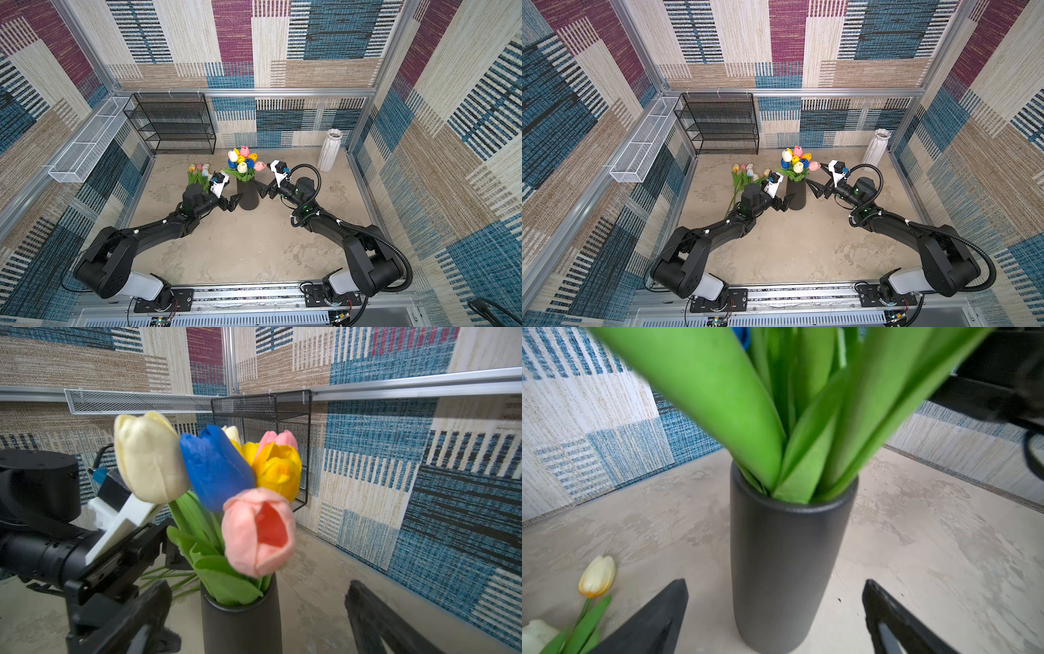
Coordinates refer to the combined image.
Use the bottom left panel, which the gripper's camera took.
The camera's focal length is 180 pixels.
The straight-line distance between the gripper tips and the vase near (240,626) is 80 mm.
